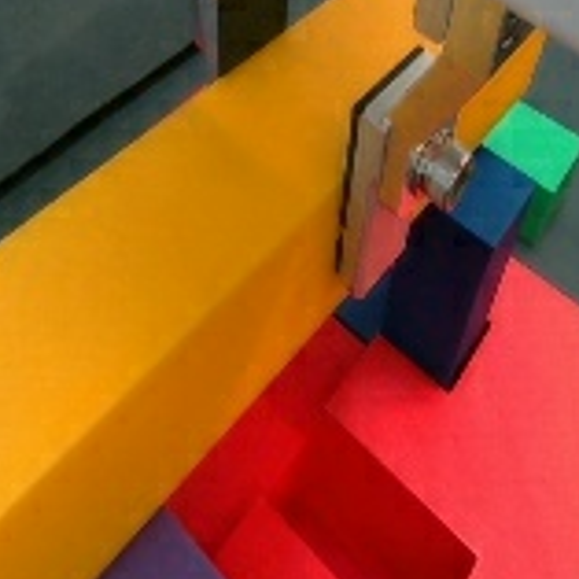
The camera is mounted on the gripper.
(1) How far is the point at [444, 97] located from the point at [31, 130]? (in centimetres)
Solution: 29.3
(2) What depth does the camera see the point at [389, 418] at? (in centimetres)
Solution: 20.6
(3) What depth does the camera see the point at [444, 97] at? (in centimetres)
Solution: 10.9
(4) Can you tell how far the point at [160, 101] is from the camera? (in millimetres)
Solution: 382
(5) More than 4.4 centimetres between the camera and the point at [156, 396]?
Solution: yes
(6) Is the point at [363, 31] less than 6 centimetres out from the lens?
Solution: no
